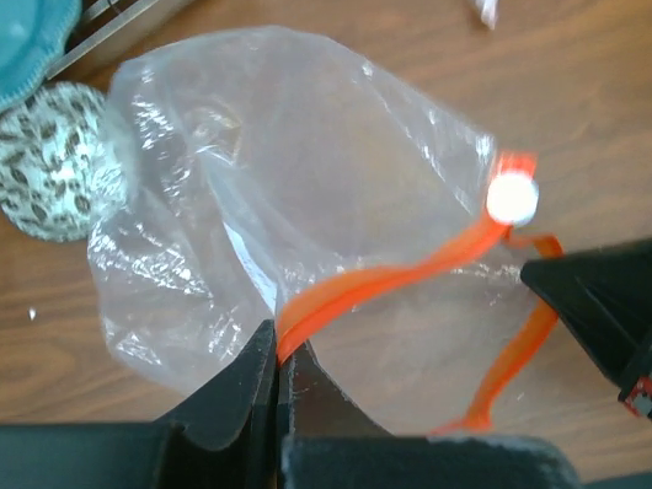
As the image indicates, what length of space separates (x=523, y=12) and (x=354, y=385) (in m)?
0.31

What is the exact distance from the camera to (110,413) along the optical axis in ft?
1.25

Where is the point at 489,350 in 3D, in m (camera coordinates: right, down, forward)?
(0.122, 0.080, 0.360)

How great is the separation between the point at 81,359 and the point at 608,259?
1.243 ft

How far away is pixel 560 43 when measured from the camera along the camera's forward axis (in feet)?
1.21

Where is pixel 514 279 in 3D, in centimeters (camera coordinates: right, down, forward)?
(14.1, 2.6, 36.2)

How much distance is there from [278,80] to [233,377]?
32.8 cm

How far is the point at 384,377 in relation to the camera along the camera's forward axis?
365mm

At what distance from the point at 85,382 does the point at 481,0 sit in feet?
1.41

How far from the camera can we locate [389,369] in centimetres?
36.5

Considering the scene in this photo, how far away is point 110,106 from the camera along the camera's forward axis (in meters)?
0.36

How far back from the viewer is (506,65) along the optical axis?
0.37 metres

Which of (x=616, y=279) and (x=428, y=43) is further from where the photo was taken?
(x=428, y=43)

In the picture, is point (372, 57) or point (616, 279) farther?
point (372, 57)

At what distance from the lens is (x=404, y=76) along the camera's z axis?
1.241 feet

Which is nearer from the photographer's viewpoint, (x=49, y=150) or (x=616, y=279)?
(x=616, y=279)

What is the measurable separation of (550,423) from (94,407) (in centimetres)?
35.6

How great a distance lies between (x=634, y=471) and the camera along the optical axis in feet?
1.14

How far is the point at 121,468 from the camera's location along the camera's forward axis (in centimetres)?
3.1

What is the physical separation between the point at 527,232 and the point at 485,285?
5.1 cm

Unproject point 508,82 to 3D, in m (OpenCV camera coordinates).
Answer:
(0.139, -0.124, 0.371)
